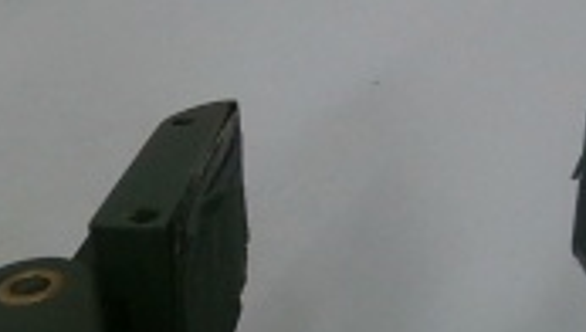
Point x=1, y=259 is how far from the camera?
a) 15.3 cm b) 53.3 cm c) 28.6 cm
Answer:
a) 15.3 cm
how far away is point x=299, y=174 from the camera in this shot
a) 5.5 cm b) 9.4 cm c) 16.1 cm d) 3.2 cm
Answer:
c) 16.1 cm
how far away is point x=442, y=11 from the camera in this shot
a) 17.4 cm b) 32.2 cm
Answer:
a) 17.4 cm
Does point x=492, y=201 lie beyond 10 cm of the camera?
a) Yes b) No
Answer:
a) Yes
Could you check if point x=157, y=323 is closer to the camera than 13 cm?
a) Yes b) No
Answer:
a) Yes
